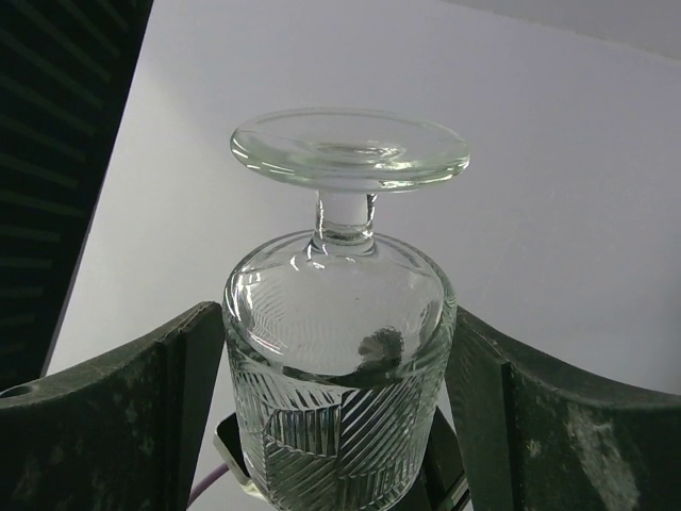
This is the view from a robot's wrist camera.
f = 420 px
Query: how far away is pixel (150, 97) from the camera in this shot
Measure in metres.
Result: Around 0.622 m.
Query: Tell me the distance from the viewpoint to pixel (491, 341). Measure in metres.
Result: About 0.103 m from the camera.
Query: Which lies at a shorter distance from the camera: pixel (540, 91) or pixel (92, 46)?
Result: Pixel (540, 91) is nearer the lens.
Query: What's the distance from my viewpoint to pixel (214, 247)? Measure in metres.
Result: I'd estimate 0.617 m.
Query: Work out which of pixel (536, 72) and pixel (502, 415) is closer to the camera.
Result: That would be pixel (502, 415).
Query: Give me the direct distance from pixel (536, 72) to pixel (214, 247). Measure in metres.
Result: That's roughly 0.546 m.
